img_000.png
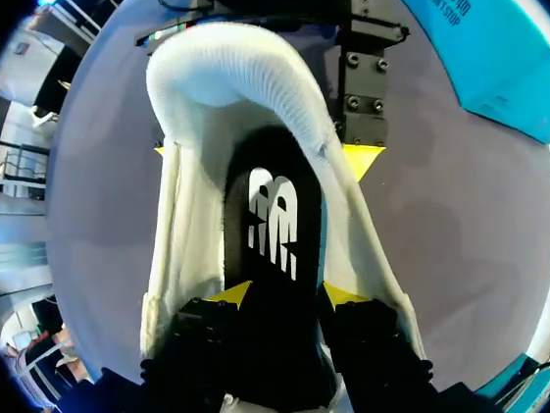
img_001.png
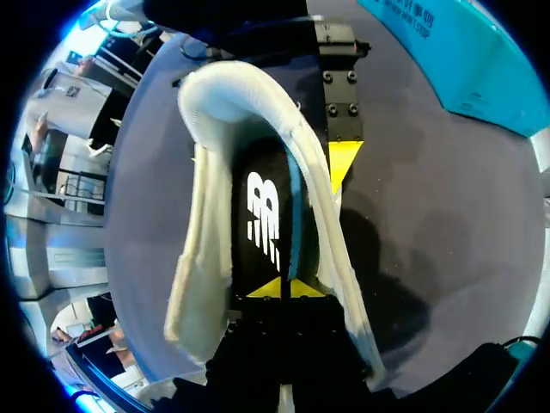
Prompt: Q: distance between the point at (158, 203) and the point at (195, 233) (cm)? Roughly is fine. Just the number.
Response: 18

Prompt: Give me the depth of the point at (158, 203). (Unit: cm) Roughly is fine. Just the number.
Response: 20

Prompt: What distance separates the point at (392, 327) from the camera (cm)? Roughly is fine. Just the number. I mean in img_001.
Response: 12

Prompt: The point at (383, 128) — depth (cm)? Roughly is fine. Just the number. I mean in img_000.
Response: 8

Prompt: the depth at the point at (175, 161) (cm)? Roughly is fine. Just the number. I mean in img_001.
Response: 20

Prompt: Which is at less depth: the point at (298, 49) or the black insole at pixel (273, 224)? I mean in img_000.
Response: black insole at pixel (273, 224)

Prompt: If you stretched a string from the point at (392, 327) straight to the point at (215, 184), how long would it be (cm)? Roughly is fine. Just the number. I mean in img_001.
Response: 19

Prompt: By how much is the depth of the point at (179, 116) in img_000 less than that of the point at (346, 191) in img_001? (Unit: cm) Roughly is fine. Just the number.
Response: 9

